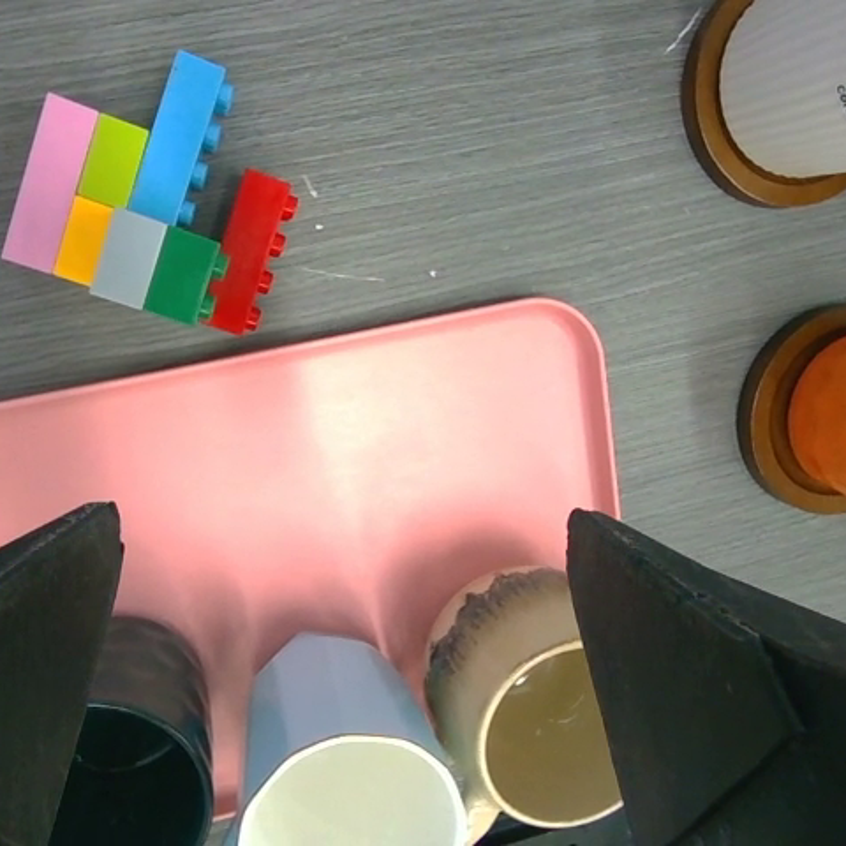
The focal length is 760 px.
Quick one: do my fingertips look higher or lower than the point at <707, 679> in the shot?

higher

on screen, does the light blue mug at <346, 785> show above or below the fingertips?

below

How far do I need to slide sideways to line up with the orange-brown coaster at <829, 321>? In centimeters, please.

right by 23.9cm

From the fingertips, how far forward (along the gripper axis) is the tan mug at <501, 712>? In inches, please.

0.9in

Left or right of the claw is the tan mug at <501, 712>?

right

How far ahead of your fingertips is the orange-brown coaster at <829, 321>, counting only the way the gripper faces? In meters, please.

0.200m

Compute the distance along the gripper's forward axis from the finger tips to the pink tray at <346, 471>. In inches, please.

5.2in

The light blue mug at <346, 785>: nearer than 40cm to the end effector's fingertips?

yes

